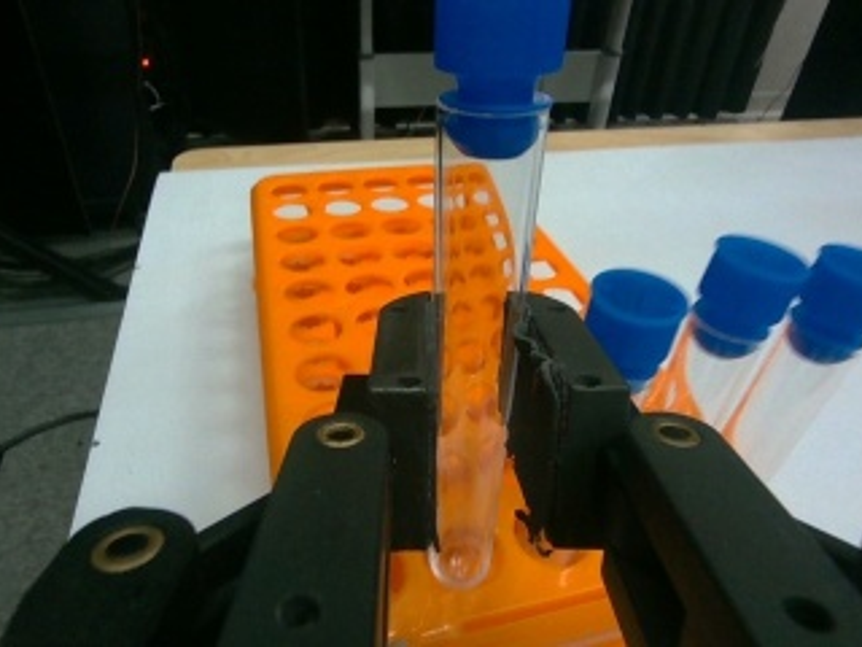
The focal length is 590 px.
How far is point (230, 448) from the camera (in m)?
0.215
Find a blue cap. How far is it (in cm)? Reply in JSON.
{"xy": [637, 308], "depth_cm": 9.7}
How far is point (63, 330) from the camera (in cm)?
121.1
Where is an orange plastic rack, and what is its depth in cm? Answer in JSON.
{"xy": [343, 222], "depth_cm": 25.9}
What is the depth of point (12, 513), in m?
0.874
